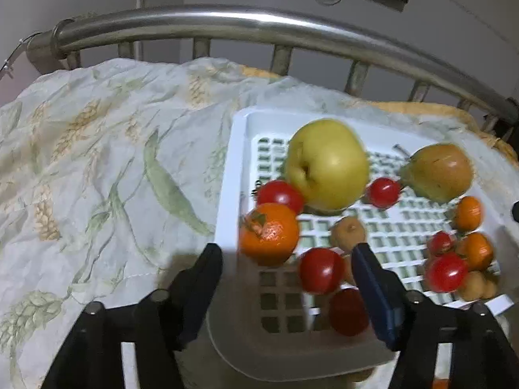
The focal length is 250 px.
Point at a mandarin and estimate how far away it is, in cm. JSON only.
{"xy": [269, 234], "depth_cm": 13.6}
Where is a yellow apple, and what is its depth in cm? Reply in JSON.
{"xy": [328, 165], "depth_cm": 16.3}
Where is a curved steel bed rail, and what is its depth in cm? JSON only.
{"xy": [250, 24], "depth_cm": 31.1}
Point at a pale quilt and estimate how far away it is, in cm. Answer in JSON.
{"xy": [91, 165], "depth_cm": 18.2}
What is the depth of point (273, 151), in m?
0.252
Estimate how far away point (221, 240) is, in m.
0.139
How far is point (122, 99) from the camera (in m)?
0.252
